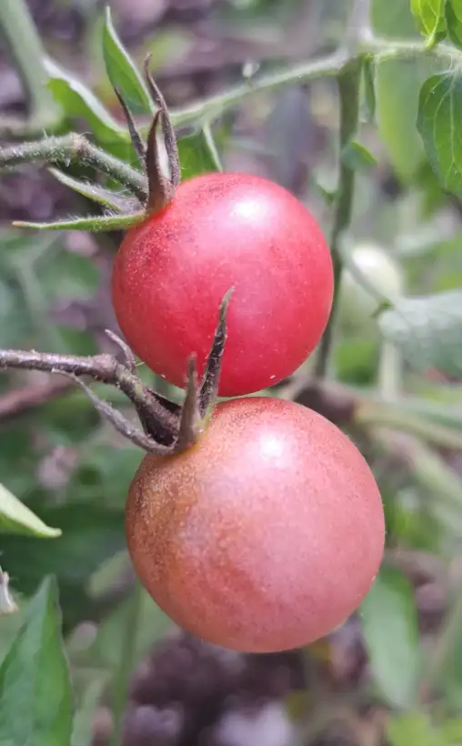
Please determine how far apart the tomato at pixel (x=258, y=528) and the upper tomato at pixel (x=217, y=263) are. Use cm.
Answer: Taking depth into account, the tomato at pixel (x=258, y=528) and the upper tomato at pixel (x=217, y=263) are 3.0 cm apart.
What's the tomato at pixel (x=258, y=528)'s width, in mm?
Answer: The tomato at pixel (x=258, y=528) measures 28 mm across.
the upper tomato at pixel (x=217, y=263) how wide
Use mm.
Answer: The upper tomato at pixel (x=217, y=263) has a width of 26 mm.
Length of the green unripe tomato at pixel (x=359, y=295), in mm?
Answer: The actual length of the green unripe tomato at pixel (x=359, y=295) is close to 20 mm.
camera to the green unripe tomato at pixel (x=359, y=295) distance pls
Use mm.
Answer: Looking through the camera, the green unripe tomato at pixel (x=359, y=295) is about 257 mm away.
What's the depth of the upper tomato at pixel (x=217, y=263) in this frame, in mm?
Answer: The estimated depth of the upper tomato at pixel (x=217, y=263) from the camera is 133 mm.
